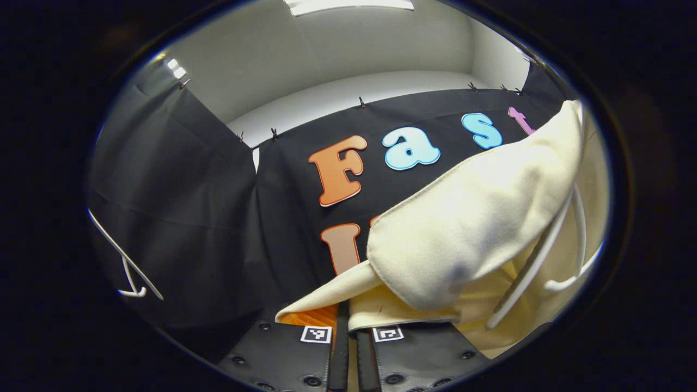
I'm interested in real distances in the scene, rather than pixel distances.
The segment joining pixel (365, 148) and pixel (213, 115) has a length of 31.9 inches.
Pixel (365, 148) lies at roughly 28.0 inches from the camera.
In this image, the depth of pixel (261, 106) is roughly 49.0 inches.
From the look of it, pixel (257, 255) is 26.2 inches from the camera.
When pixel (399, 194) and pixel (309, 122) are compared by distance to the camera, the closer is pixel (399, 194).
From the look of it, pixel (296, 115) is 40.9 inches from the camera.
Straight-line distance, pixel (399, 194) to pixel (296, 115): 37.1 inches.
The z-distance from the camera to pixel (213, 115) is 23.2 inches.
